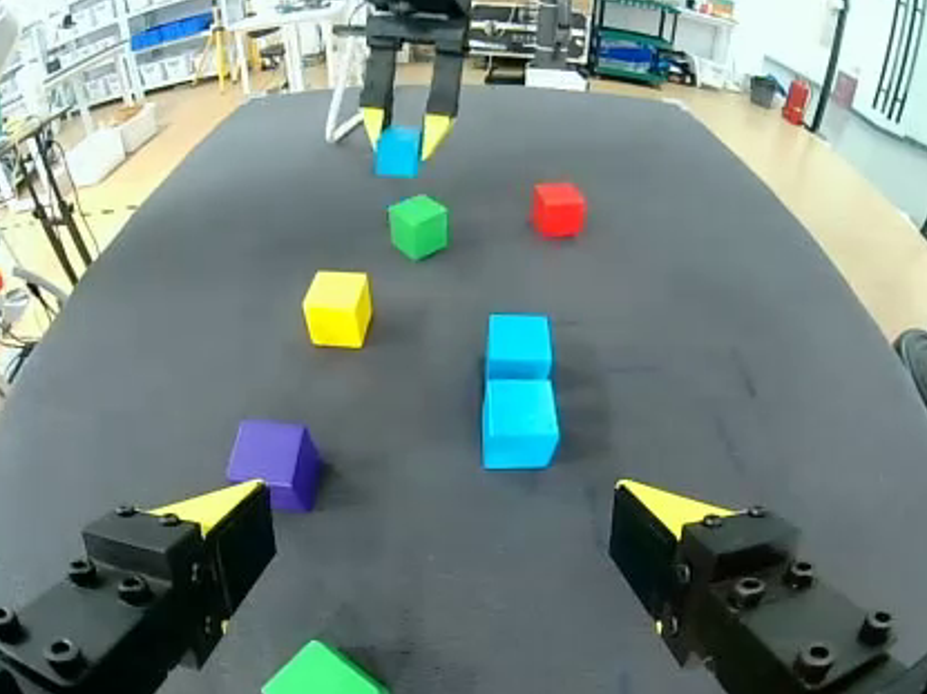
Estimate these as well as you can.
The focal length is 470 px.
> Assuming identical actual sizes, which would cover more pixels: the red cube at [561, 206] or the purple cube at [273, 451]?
The purple cube
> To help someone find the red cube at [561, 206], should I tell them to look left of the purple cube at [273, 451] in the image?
No
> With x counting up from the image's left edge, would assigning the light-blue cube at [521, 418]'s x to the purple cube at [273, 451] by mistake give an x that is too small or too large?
Too large
